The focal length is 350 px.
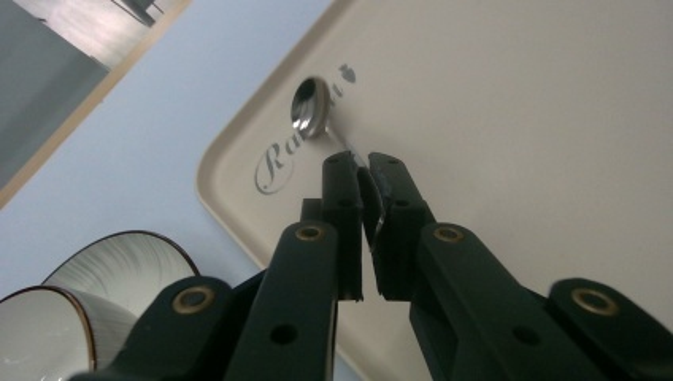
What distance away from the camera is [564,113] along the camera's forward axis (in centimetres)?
15.9

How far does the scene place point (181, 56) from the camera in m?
0.342

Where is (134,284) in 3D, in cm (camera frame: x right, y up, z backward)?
(-12.7, -5.9, -21.4)

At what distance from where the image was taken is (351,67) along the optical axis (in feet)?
0.756

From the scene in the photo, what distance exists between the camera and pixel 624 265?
0.415 ft

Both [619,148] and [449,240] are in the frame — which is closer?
[449,240]

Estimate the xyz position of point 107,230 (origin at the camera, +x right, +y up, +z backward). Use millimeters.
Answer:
(-179, -31, -267)

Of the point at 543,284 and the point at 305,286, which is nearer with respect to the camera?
the point at 305,286

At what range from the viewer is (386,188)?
0.098 m

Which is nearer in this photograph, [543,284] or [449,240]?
[449,240]

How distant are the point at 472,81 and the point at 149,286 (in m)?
0.223

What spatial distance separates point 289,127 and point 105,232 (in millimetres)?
171

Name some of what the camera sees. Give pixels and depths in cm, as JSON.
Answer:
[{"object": "metal spoon", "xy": [311, 108], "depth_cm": 20.8}]

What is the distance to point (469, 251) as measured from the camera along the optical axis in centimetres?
7.1

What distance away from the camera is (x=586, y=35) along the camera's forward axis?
17.1 cm

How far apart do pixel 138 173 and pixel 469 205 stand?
25.8 cm

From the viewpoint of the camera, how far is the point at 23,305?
0.151 m

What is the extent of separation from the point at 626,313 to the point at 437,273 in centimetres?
3.0
